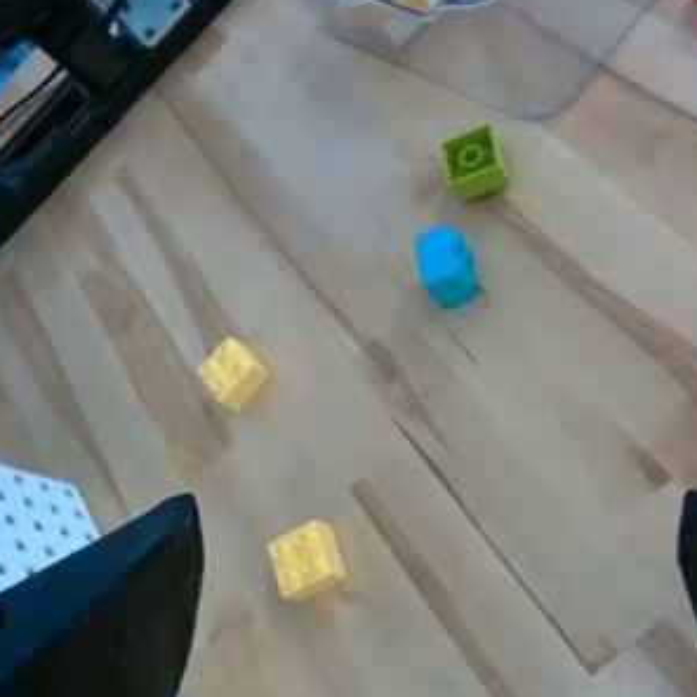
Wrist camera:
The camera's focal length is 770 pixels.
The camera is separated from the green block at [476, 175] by 42.9 cm.
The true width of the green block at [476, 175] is 3.3 cm.
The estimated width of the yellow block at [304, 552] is 3.6 cm.
